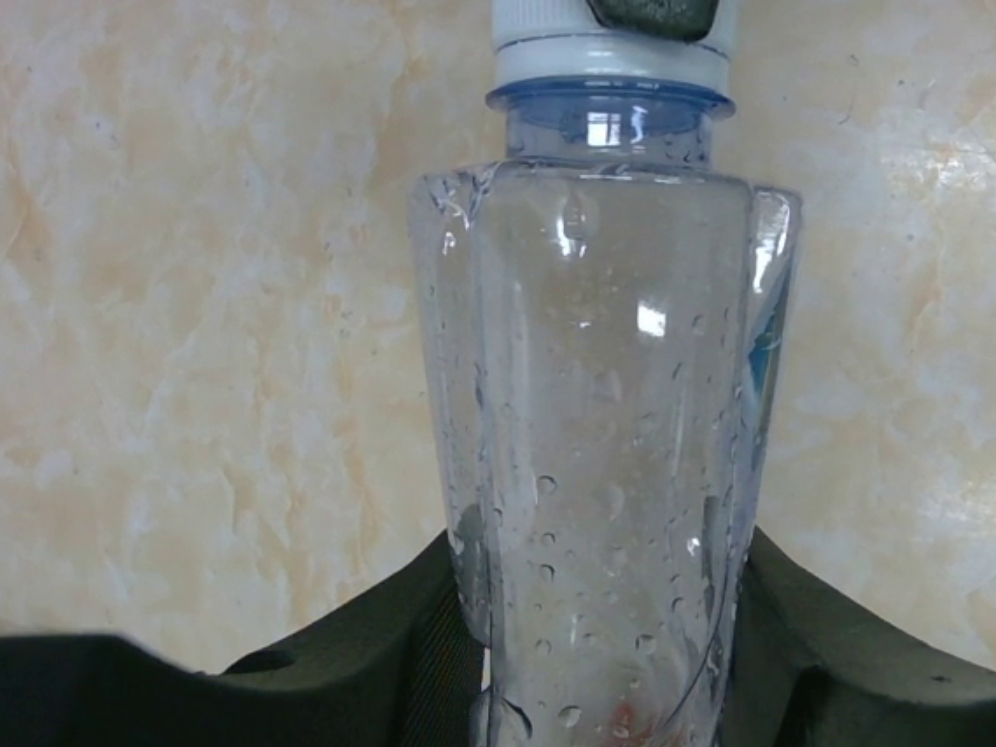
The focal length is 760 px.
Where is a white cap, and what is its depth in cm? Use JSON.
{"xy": [550, 42], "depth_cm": 8.7}
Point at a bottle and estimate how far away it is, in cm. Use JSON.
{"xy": [608, 254], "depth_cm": 8.1}
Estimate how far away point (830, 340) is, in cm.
22.8
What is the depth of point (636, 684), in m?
0.090
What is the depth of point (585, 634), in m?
0.088
